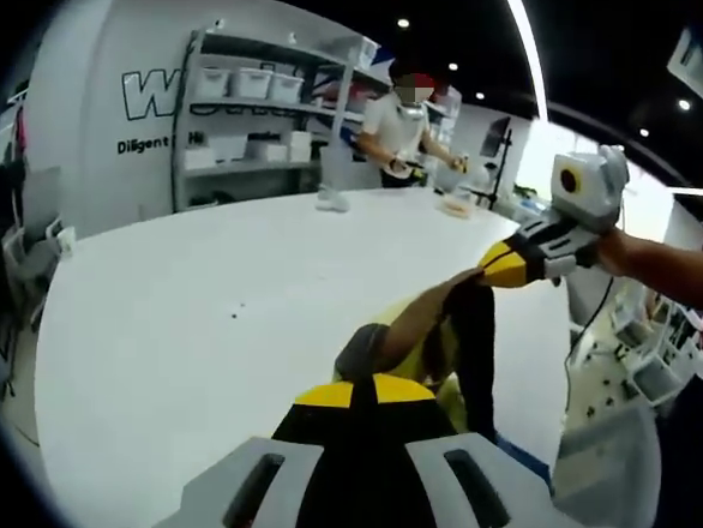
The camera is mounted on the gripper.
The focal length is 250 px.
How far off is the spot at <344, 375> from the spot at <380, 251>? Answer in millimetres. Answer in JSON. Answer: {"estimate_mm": 662}
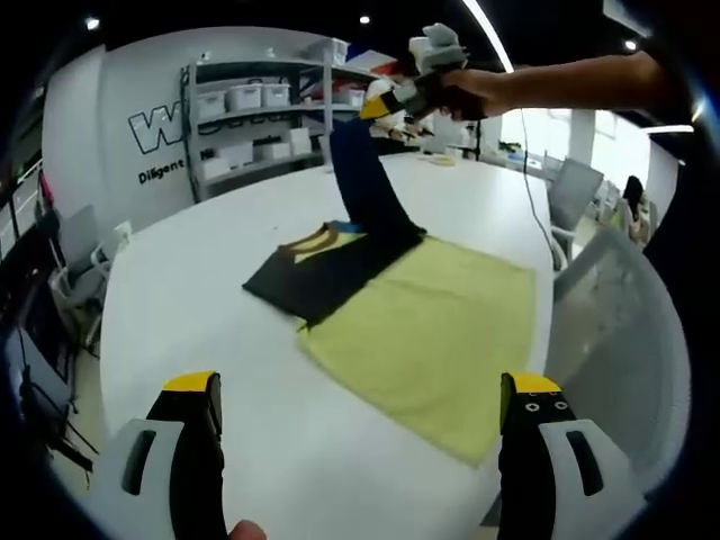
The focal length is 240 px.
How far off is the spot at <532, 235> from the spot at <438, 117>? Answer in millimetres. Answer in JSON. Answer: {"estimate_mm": 4953}
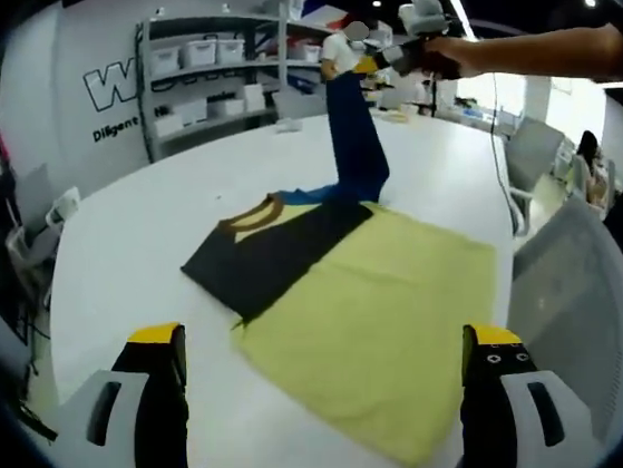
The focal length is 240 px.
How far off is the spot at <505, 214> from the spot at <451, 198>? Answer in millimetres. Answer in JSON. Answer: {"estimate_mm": 146}
